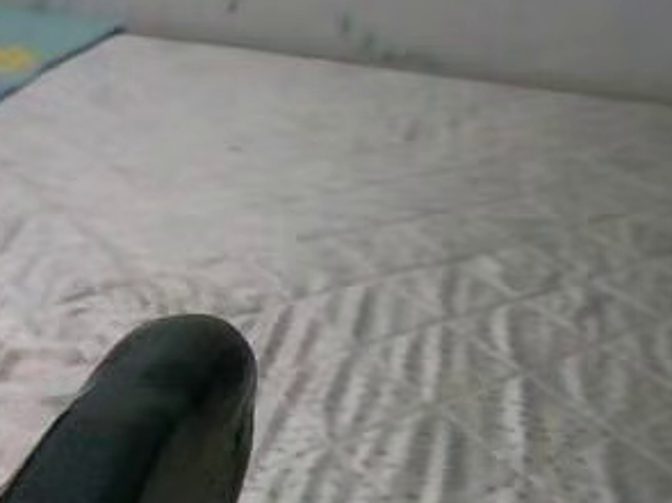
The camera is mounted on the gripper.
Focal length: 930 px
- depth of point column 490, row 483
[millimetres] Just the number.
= 615
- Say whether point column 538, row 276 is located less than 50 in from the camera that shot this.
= Yep
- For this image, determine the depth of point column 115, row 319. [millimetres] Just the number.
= 779
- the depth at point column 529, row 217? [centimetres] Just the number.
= 101.1
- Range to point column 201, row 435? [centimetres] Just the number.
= 8.5
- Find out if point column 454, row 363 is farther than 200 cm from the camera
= Nope
